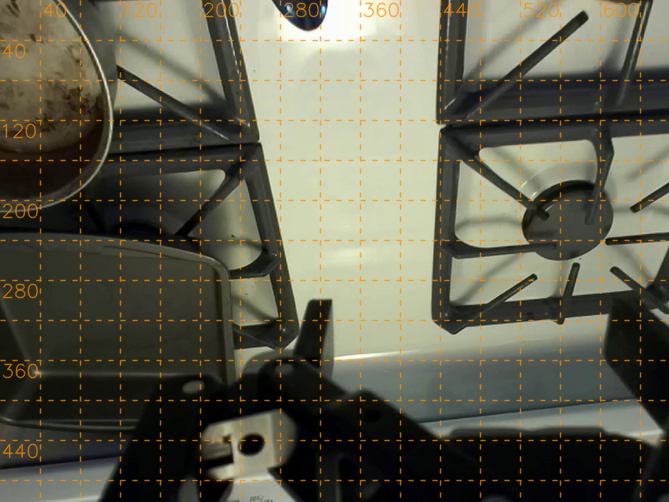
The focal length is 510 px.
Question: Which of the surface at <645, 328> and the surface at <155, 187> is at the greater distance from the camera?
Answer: Probably the surface at <155, 187>.

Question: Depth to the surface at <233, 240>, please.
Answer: That's 47.5 cm.

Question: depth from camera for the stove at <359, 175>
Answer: I'd say 43.0 cm.

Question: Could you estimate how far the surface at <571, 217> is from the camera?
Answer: About 45.0 cm.

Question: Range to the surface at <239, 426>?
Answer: Estimated at 11.2 cm.

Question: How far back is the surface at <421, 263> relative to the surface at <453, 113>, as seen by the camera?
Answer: Estimated 10.2 cm.

